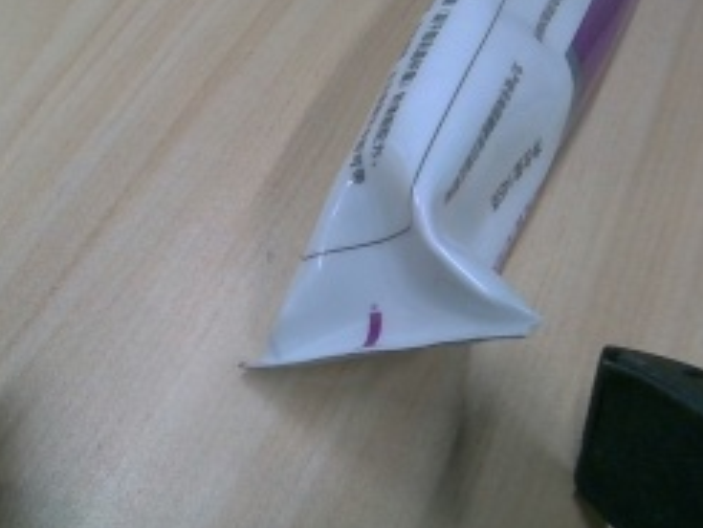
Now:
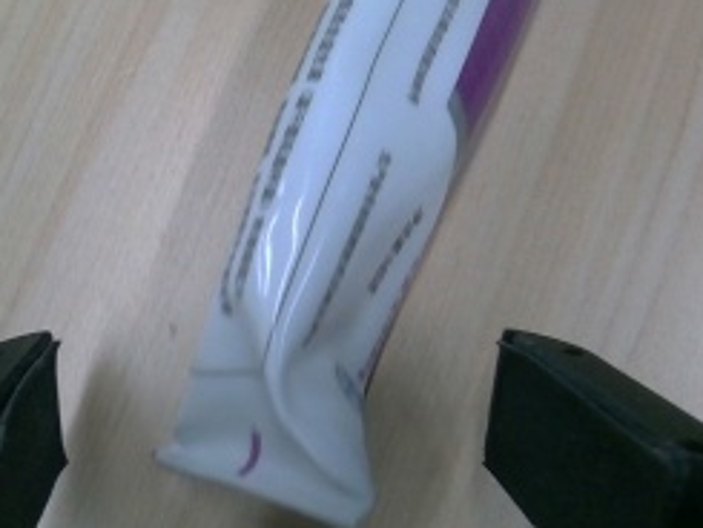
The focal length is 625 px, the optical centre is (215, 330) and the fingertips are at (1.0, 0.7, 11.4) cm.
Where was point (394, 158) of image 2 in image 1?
[524, 72]
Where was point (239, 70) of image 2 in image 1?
[349, 59]
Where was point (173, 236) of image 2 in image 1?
[279, 177]
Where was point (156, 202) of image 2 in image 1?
[263, 149]
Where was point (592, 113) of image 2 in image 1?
[681, 127]
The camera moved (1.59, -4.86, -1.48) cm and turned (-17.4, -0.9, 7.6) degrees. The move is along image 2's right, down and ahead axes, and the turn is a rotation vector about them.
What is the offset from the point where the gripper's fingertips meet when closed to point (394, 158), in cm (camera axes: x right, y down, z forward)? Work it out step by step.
In image 1: (524, 72)
Lens distortion: small
Corrected for the turn = (524, 72) rotated by (17.4, 0.9, -7.6) degrees = (546, -248)
Shift in y = -248 - 158 = -406 px
Pixels from centre = -248 - 330 = -578 px
Depth = (focal length * move down - pixels from centre * move ahead) / shift = (625 * (-4.86) - (-578) * (-1.48)) / (-406) = (-3037.5 - 855.44) / (-406) = -3892.94 / (-406) = 9.6 cm
Right of the camera = (x - centre x) * depth / focal length = (394 - 215) * 9.6 / 625 = 2.7 cm
Down from the camera = (y - centre y) * depth / focal length = (158 - 330) * 9.6 / 625 = -2.6 cm
From the fingertips = (right, down, depth) - fingertips = (2.7, -2.6, 9.6) - (1.0, 0.7, 11.4) = (1.7, -3.3, -1.8) cm
If I closed now, would that point be between the fingertips? no
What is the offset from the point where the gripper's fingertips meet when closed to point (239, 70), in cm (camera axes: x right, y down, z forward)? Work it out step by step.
In image 1: (349, 59)
Lens distortion: small
Corrected for the turn = (349, 59) rotated by (17.4, 0.9, -7.6) degrees = (330, -233)
Shift in y = -233 - 70 = -303 px
Pixels from centre = -233 - 330 = -563 px
Depth = (focal length * move down - pixels from centre * move ahead) / shift = (625 * (-4.86) - (-563) * (-1.48)) / (-303) = (-3037.5 - 833.24) / (-303) = -3870.74 / (-303) = 12.8 cm
Right of the camera = (x - centre x) * depth / focal length = (239 - 215) * 12.8 / 625 = 0.5 cm
Down from the camera = (y - centre y) * depth / focal length = (70 - 330) * 12.8 / 625 = -5.3 cm
From the fingertips = (right, down, depth) - fingertips = (0.5, -5.3, 12.8) - (1.0, 0.7, 11.4) = (-0.5, -6.0, 1.4) cm
If I closed now, would that point be between the fingertips? no
